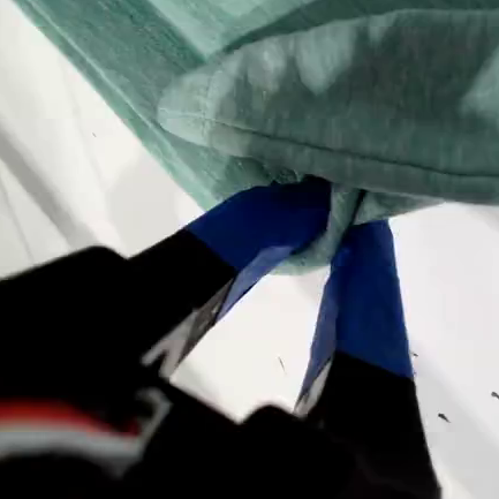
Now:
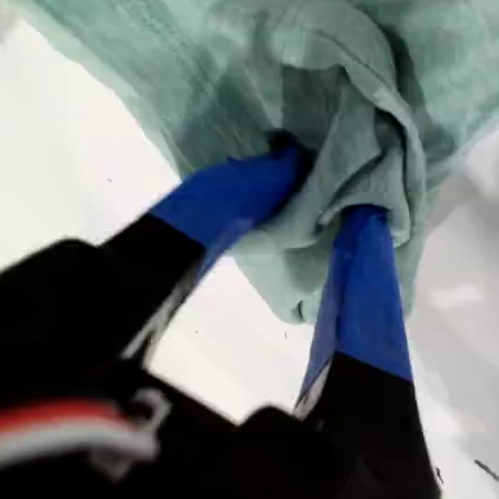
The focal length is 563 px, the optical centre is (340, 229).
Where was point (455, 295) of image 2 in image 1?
out of view
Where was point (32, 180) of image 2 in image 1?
out of view
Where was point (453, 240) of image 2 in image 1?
out of view
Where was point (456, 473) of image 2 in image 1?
out of view
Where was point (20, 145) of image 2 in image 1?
out of view
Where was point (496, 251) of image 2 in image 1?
out of view
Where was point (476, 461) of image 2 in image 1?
out of view
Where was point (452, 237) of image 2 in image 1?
out of view
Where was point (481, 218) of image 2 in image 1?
out of view
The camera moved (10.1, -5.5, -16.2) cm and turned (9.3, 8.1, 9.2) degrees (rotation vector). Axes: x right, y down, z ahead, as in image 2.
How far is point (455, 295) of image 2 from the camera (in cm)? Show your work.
Same point in image 1: out of view, so can't triangulate
Depth ≈ 20.9 cm
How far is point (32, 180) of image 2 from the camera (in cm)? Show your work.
Same point in image 1: out of view, so can't triangulate
Depth ≈ 26.8 cm
